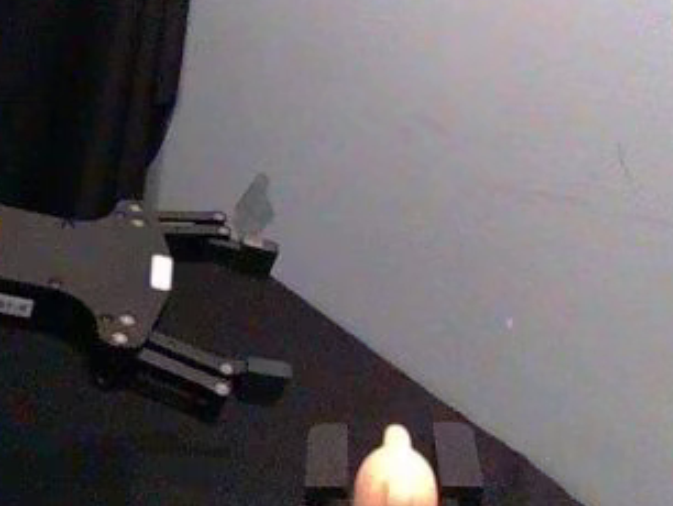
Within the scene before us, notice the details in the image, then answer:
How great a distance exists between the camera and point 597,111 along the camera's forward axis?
1.704 feet

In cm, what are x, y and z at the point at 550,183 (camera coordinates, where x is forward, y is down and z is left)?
(54.9, -4.5, -13.7)

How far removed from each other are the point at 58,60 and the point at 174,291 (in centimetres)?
36.4

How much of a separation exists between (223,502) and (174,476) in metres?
0.032

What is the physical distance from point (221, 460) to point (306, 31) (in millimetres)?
415

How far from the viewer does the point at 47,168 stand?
0.964 meters

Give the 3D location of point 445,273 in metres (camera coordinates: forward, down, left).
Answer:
(0.625, 0.014, -0.078)

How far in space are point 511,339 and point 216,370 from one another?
11.60 inches

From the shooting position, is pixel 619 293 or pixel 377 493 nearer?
pixel 377 493

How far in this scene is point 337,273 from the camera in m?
0.727

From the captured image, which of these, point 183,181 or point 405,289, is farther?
point 183,181

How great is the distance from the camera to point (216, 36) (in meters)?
0.888

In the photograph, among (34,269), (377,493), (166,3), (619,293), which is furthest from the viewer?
(166,3)

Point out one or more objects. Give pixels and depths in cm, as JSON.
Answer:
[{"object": "bear-head handle", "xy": [392, 493], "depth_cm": 14.8}]

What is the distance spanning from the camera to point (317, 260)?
747 millimetres

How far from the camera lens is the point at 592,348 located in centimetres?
52.6

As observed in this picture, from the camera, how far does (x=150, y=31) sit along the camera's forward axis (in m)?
0.921

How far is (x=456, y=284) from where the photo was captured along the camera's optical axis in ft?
2.024
